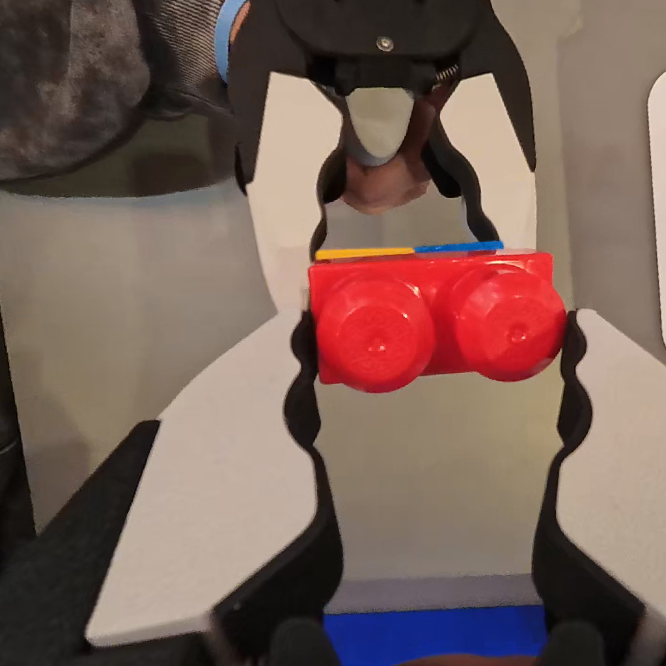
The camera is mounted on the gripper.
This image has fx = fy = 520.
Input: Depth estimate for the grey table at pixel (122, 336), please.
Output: 426 millimetres
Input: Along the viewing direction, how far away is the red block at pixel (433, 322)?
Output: 120 millimetres
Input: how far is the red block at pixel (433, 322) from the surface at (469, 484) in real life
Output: 305 millimetres
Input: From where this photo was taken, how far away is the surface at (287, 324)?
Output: 120 millimetres
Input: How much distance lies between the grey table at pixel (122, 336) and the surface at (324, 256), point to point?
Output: 294 millimetres
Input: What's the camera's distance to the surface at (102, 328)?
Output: 428 millimetres
